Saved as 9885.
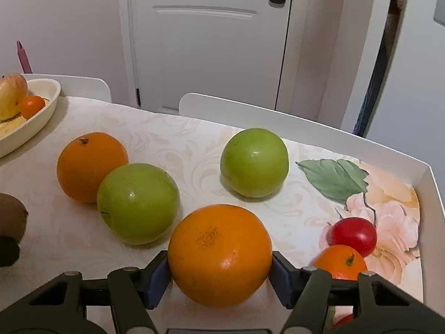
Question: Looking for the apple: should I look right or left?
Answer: left

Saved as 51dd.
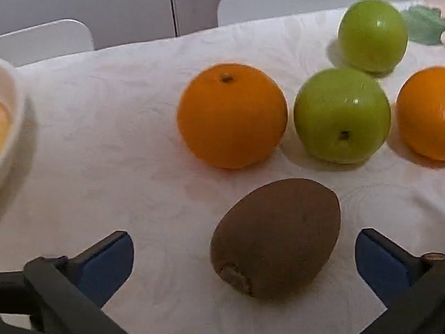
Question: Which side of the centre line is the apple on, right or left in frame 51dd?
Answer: right

